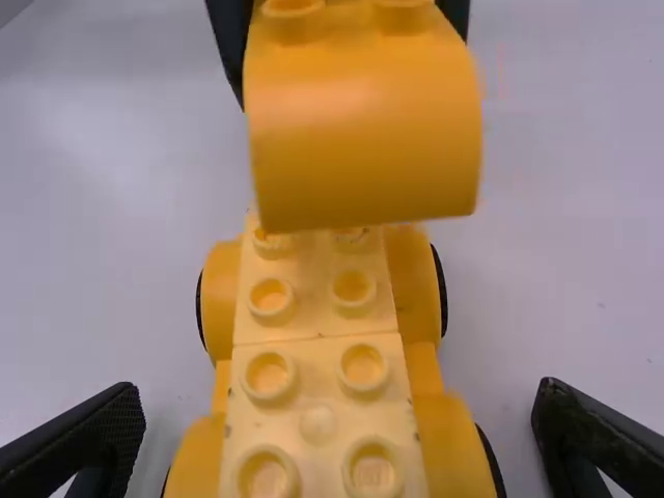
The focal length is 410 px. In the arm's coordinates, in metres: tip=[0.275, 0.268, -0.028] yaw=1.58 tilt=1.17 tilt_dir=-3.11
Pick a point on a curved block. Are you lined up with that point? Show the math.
Curved block: pixel (363, 125)
Going straight down, the gripper lands at: (336, 402)
Gap right in the image ≈ 0.007 m
Gap up in the image ≈ 0.012 m
Image right, in the arm's axes = (cos(yaw), sin(yaw)) = (cos(1.58), sin(1.58)) = (-0.009, 1.000)
Image up, in the arm's axes = (-sin(yaw), cos(yaw)) = (-1.000, -0.009)
Move = gap right × image right + gap up × image up = 0.007 × (-0.009, 1.000) + 0.012 × (-1.000, -0.009) = (-0.012, 0.007) m
Goal = tip + move = (0.275, 0.268) + (-0.012, 0.007) = (0.263, 0.275) m
Distance to move = √((-0.012)² + 0.007²) = 0.014 m
Lined up (within 0.02 m)? 0.014 < 0.02, so yes
